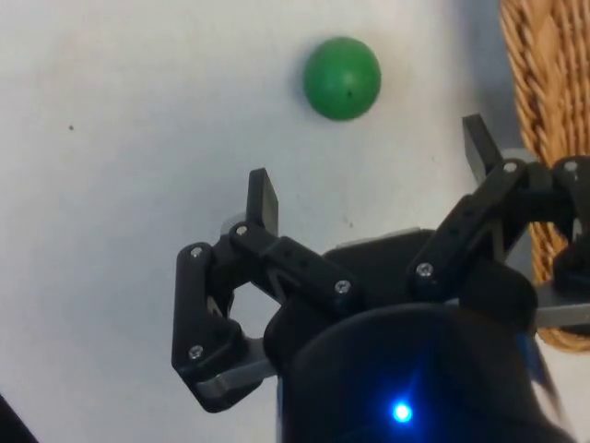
<question>From the small green ball @ column 343, row 77, how far is the surface at column 38, row 205, in inches? Format: JSON</question>
<answer>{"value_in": 9.0}</answer>
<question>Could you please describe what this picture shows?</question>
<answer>The picture shows a black robotic gripper with open fingers above a pale surface, with a round green object in front of it and part of a wicker basket on the right.</answer>
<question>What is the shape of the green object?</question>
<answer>The green object is round.</answer>
<question>Is the small green ball @ column 343, row 77 out past 20 in from the camera? Format: JSON</question>
<answer>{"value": false}</answer>
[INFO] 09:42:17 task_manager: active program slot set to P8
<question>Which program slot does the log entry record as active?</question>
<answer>The log entry records P8 as the active program slot.</answer>
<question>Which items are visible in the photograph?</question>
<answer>A black robotic gripper, a green round object, a woven basket and a pale surface are visible.</answer>
<question>How distant is the surface at column 121, row 319 from the surface at column 100, row 64, in inches? Format: JSON</question>
<answer>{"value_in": 8.1}</answer>
